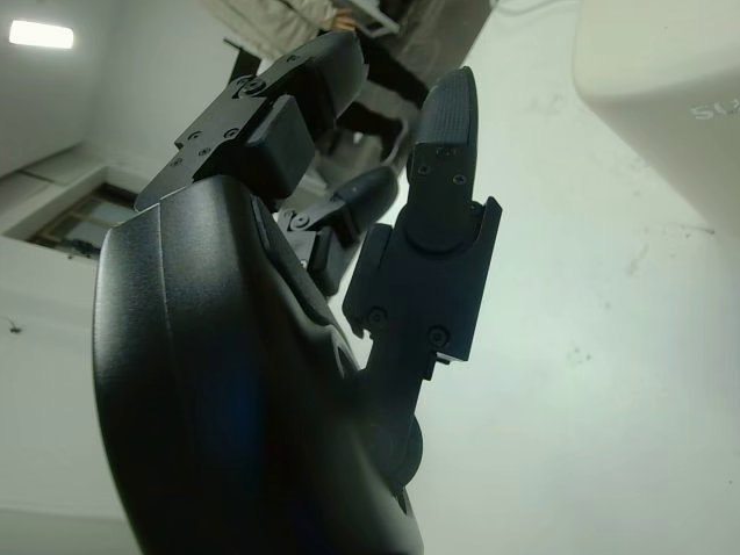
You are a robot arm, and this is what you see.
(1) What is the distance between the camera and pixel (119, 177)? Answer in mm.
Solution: I'd estimate 3216 mm.
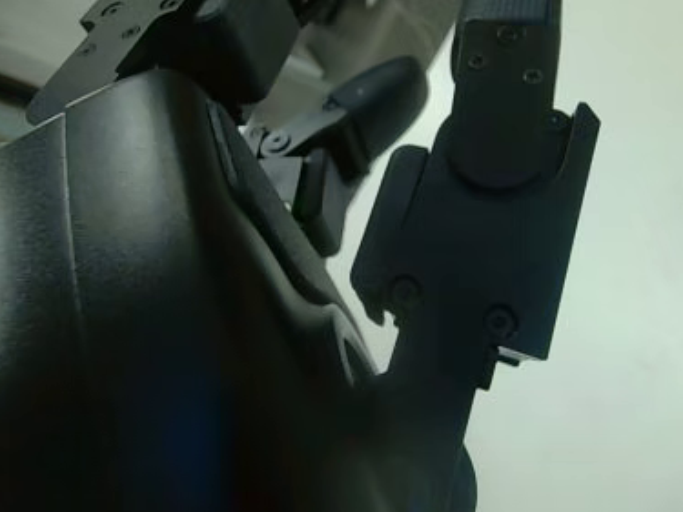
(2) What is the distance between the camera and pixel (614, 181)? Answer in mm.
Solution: I'd estimate 285 mm.
